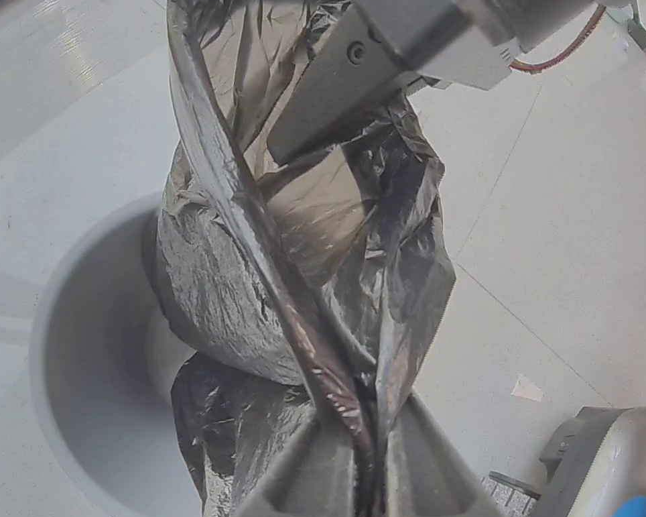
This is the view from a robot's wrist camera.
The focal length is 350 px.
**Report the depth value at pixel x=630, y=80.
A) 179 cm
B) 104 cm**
B

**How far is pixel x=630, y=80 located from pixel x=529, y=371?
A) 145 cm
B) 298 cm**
A

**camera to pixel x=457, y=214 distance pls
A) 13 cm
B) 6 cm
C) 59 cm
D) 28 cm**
C

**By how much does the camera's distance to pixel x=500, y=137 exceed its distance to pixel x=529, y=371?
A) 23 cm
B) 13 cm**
B

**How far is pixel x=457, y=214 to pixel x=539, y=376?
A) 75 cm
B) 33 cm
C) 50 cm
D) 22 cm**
B

